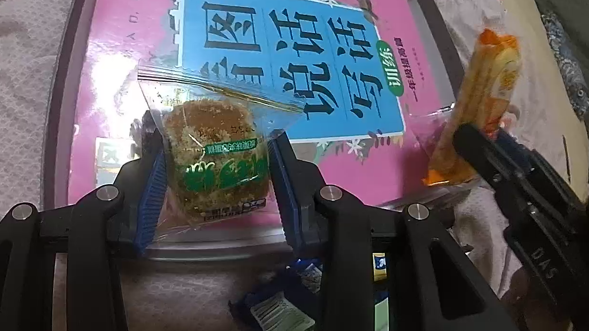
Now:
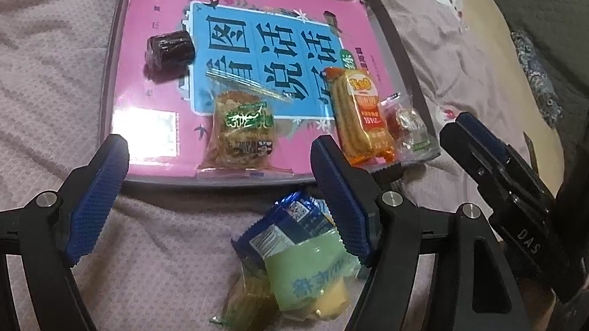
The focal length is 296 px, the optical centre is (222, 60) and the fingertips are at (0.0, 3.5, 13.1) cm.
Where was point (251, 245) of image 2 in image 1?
[252, 314]
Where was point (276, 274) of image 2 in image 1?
out of view
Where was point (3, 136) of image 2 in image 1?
out of view
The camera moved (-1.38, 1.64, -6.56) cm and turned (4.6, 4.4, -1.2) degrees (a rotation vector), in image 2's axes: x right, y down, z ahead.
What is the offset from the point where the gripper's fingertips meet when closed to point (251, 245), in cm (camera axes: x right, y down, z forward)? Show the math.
Same point in image 1: (252, 314)
Lens distortion: too large to triangulate
Estimated depth: about 16.3 cm
Right of the camera: about 1.8 cm
Down from the camera: about 11.8 cm
From the fingertips = (right, down, depth) - fingertips = (1.8, 11.8, 16.3) - (0.0, 3.5, 13.1) = (1.8, 8.3, 3.2) cm
If I closed now, would that point be between the fingertips? no
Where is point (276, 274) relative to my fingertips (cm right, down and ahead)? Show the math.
Same point in image 1: out of view, so can't triangulate
Estimated depth: about 13.0 cm
Right of the camera: about 2.9 cm
Down from the camera: about 11.7 cm
From the fingertips = (right, down, depth) - fingertips = (2.9, 11.7, 13.0) - (0.0, 3.5, 13.1) = (2.9, 8.2, -0.1) cm
If I closed now, would that point be between the fingertips? no
